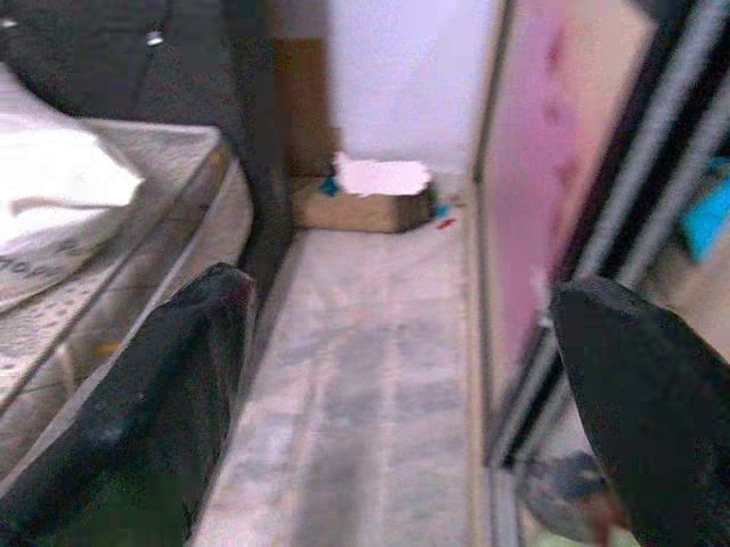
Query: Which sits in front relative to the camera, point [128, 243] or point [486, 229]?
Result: point [128, 243]
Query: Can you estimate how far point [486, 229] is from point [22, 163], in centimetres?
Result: 82.0
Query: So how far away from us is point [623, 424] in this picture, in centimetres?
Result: 7.7
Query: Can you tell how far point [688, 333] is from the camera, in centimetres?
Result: 7.1
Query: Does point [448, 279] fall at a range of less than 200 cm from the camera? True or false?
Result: True
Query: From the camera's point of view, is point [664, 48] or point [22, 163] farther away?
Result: point [22, 163]
